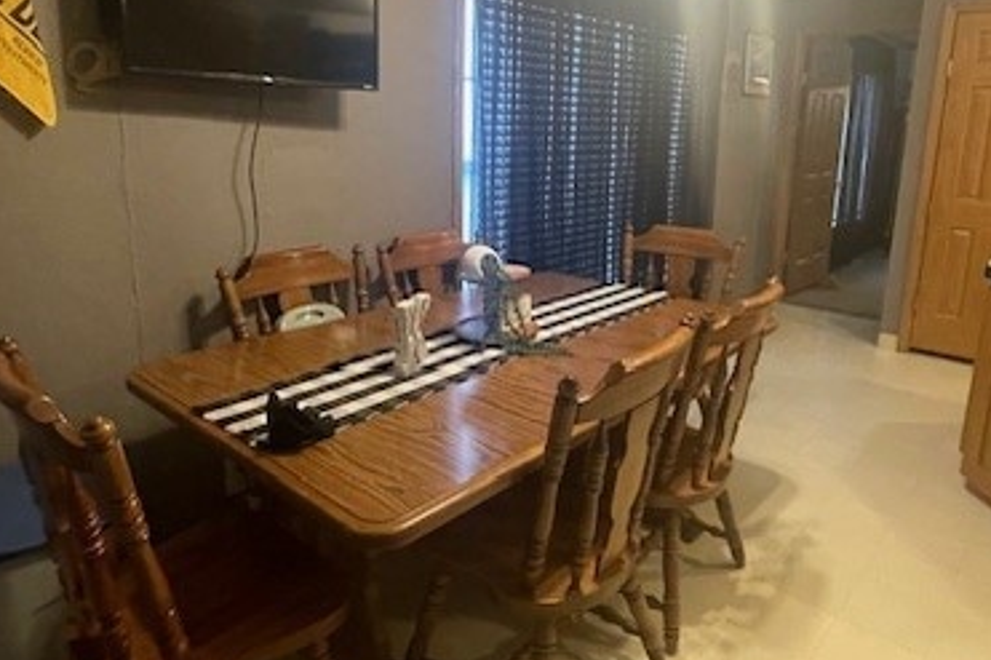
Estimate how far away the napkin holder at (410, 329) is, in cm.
168.7
